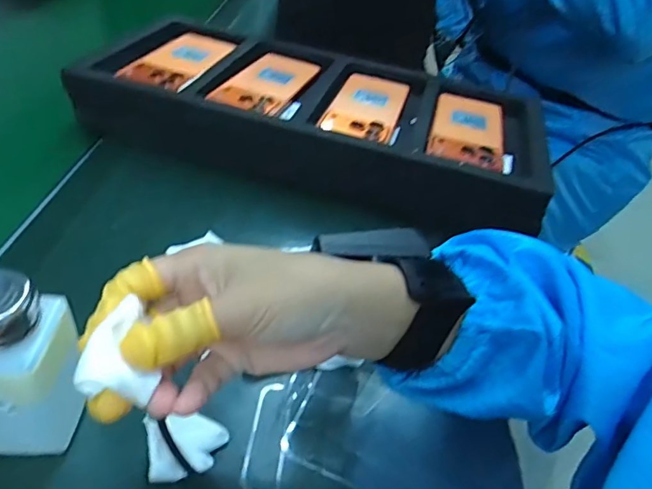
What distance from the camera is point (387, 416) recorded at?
32.2 centimetres

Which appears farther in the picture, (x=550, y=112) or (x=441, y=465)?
(x=550, y=112)

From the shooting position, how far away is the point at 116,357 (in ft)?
0.61

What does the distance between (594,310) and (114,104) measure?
459 millimetres

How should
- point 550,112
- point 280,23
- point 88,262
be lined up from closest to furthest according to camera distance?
point 88,262, point 280,23, point 550,112

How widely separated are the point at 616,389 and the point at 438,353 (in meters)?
0.09

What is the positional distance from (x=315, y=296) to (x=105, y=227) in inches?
11.21

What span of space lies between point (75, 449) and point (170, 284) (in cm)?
13.9

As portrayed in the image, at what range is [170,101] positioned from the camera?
487 millimetres

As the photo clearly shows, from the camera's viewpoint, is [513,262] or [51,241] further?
[51,241]

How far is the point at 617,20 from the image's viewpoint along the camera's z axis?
0.61 metres

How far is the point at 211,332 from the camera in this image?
0.636 ft

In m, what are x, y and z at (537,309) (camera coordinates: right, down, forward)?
(0.100, 0.031, 0.239)

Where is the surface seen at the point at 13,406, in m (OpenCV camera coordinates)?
(-0.154, 0.079, 0.240)

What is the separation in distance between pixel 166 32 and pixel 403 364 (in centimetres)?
55.7

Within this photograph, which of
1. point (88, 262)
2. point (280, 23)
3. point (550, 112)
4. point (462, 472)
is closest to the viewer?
point (462, 472)

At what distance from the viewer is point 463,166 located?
462 mm

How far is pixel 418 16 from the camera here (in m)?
0.71

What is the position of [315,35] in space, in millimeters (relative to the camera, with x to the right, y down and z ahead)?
(-16, -300, 727)

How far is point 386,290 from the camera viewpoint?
22.9cm

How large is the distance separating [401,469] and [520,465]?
7.7 centimetres

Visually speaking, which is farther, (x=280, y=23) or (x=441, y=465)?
(x=280, y=23)

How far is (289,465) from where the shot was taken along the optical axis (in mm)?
291
